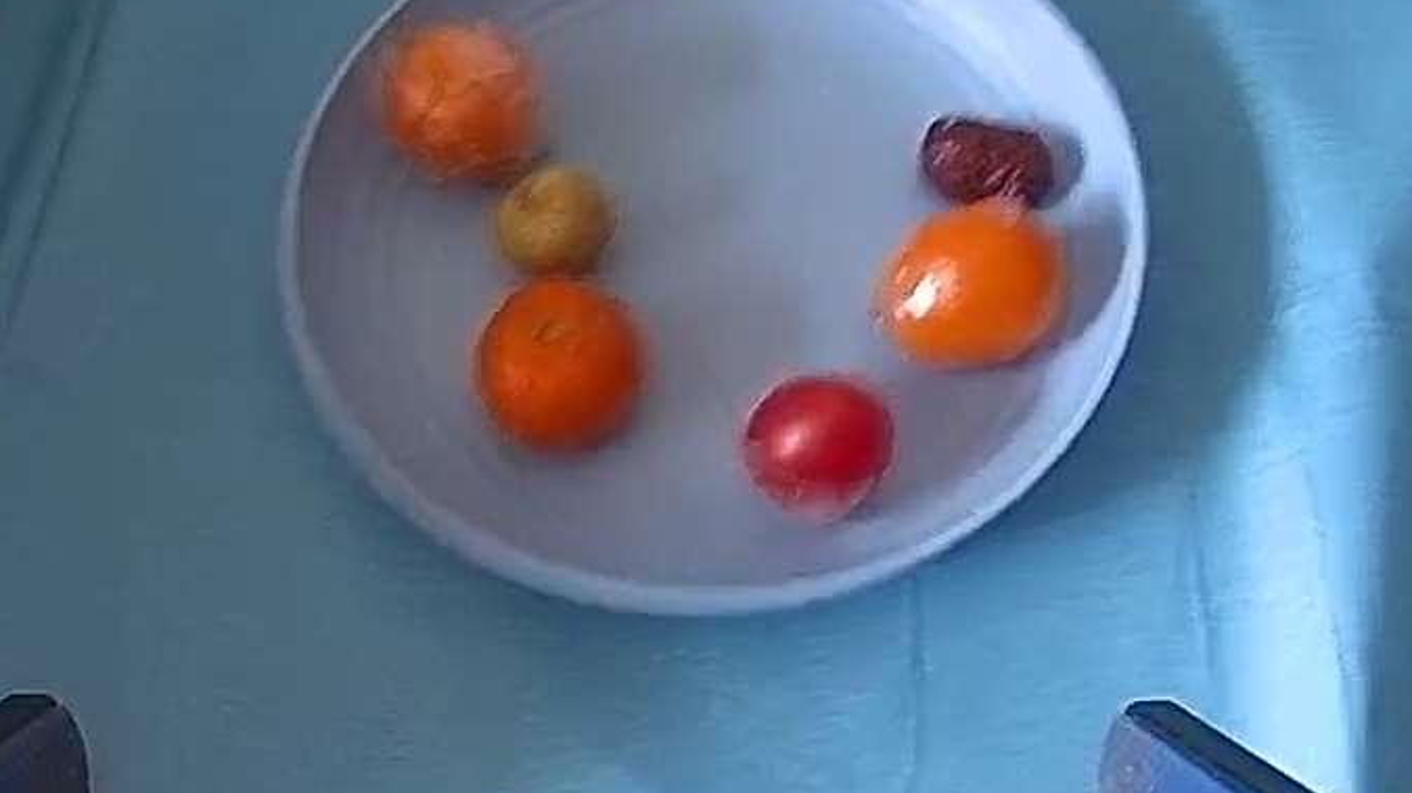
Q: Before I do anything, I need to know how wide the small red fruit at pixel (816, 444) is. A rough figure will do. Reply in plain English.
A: Looks like 31 mm.
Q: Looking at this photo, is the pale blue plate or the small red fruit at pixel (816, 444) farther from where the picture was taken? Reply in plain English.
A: The pale blue plate, it's more distant.
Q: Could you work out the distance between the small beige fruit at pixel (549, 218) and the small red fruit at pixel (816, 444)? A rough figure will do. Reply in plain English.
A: About 84 mm, straight-line.
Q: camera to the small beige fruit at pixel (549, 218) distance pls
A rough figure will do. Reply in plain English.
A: Maybe 356 mm.
